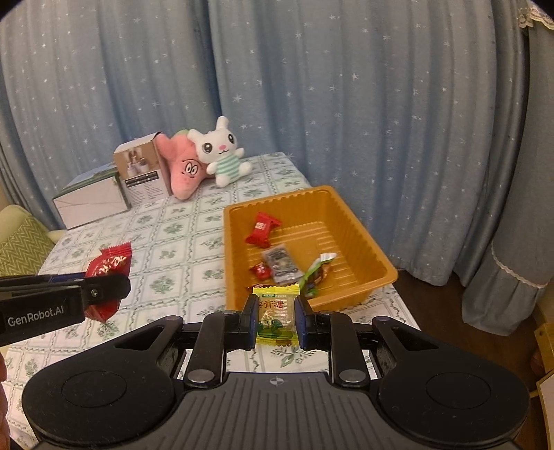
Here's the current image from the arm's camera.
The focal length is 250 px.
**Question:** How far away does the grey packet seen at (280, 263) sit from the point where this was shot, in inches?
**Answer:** Measured from the camera, the grey packet seen at (280, 263) is 16.0 inches away.

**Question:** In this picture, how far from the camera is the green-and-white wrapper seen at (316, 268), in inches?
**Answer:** The green-and-white wrapper seen at (316, 268) is at a depth of 15.0 inches.

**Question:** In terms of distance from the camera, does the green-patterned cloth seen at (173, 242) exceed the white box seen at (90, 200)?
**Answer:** no

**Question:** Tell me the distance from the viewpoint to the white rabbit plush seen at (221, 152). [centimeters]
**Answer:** From where the picture was taken, the white rabbit plush seen at (221, 152) is about 66.1 centimeters away.

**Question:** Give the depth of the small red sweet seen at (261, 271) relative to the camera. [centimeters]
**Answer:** The small red sweet seen at (261, 271) appears at a camera distance of 40.8 centimeters.

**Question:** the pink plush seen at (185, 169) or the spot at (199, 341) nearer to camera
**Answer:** Of the pink plush seen at (185, 169) and the spot at (199, 341), nearest the camera position is the spot at (199, 341).

